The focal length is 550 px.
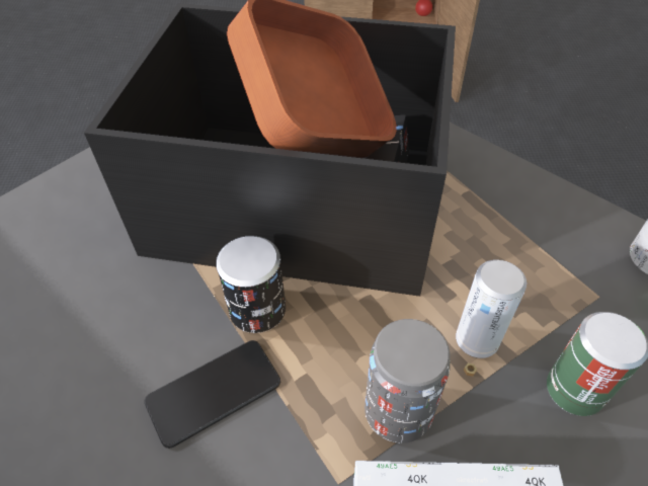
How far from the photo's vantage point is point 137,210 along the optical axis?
2.304ft

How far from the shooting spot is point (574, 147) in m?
2.28

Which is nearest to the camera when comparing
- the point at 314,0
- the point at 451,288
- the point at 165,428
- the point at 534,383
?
the point at 165,428

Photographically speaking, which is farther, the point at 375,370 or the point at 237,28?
the point at 237,28

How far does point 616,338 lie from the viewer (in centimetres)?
55.1

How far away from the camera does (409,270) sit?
69.4 cm

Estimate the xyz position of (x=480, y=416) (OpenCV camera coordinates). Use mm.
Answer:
(178, 198, 627)

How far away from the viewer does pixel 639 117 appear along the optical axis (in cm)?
239.8

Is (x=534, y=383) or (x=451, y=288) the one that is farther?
(x=451, y=288)

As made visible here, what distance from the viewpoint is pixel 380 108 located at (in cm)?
72.7

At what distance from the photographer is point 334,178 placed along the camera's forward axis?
59.7 centimetres

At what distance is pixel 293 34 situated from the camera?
0.72 metres

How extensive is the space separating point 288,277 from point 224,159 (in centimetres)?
21.3

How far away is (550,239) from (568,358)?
254mm

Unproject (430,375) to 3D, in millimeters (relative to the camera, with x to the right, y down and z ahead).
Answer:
(98, 121, 505)

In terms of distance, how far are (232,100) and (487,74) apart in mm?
2036

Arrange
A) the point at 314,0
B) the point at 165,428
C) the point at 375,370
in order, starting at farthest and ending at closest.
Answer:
the point at 314,0, the point at 165,428, the point at 375,370

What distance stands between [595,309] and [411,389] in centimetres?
34.9

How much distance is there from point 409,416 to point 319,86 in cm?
42.0

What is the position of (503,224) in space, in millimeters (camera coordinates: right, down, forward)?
(265, -28, 812)

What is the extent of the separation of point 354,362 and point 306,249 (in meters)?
0.15

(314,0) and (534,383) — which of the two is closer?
(534,383)

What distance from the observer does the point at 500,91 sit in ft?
8.32
